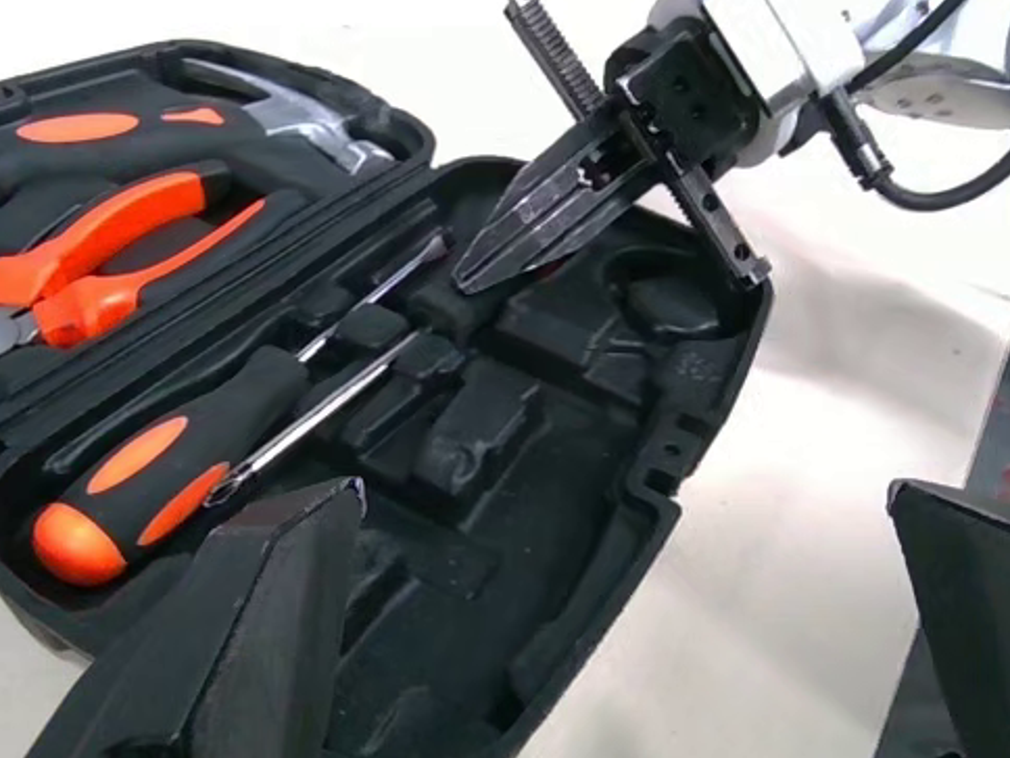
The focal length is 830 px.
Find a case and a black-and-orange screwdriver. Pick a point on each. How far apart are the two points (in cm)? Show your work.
Case: pixel (524, 449), depth ~ 24.5 cm
Black-and-orange screwdriver: pixel (115, 514), depth ~ 18.7 cm
Gap across the image ~ 9.3 cm
Depth gap = 24.5 - 18.7 = 5.8 cm
Straight-line distance = sqrt(gap across the image**2 + depth gap**2) = sqrt(9.3**2 + 5.8**2) = 11.0 cm
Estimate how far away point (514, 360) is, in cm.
27.2
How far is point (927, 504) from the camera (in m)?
0.10
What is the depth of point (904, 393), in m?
0.31
